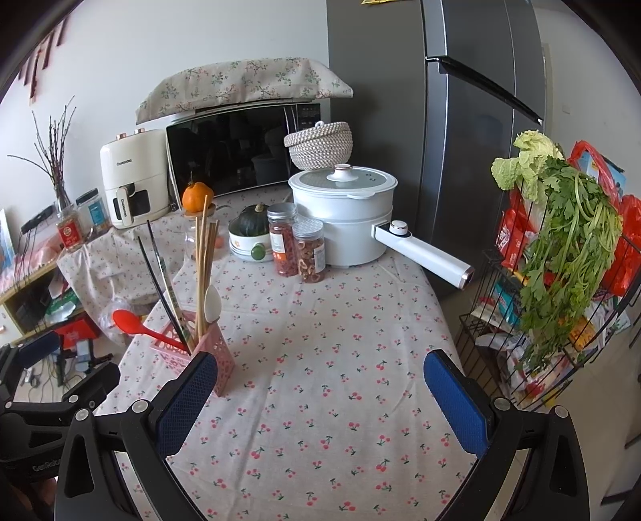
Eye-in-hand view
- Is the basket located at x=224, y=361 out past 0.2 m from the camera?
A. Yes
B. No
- A. Yes
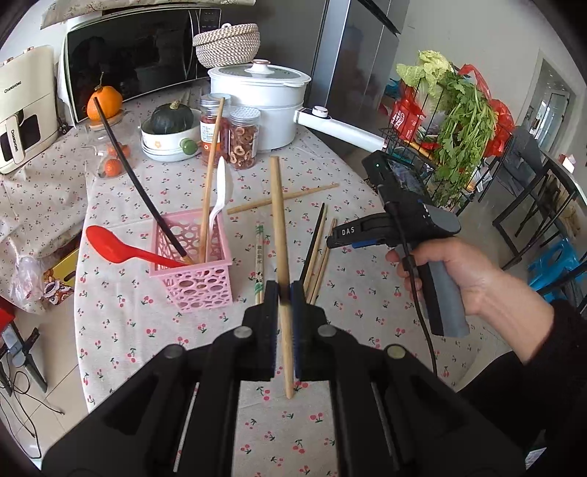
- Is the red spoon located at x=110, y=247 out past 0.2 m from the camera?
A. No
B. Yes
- A. No
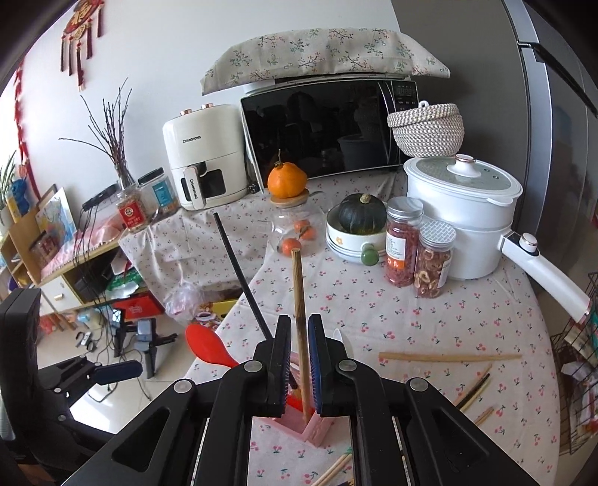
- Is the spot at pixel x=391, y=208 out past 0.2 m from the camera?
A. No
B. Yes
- B. Yes
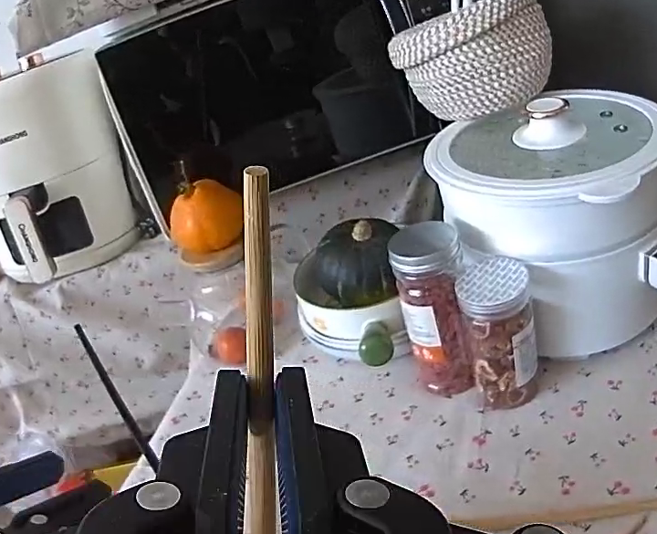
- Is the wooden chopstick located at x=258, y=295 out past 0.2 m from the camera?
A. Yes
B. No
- B. No
